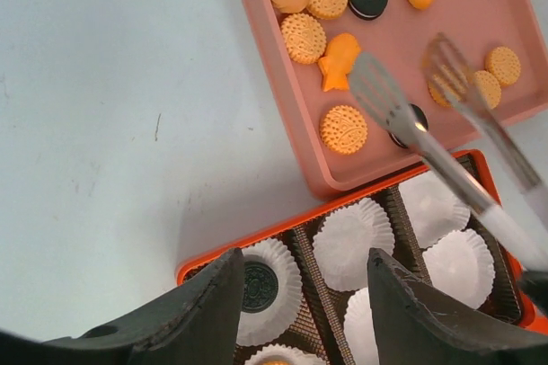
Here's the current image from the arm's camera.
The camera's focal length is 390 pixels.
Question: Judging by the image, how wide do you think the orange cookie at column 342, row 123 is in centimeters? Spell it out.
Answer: five centimetres

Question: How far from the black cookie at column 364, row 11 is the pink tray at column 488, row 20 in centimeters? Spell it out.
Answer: eighteen centimetres

